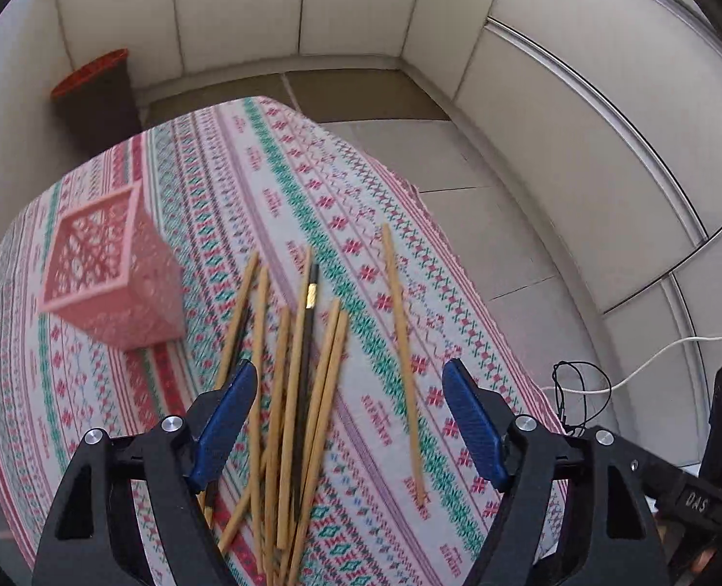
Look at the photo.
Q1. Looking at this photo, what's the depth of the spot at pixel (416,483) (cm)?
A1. Approx. 18.7 cm

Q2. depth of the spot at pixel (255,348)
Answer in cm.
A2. Approx. 20.7 cm

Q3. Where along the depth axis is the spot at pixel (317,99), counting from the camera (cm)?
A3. Approx. 79.6 cm

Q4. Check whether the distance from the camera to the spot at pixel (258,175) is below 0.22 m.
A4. Nope

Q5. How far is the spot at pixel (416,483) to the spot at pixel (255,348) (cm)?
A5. Approx. 15.8 cm

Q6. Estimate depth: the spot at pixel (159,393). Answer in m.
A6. Approx. 0.183 m

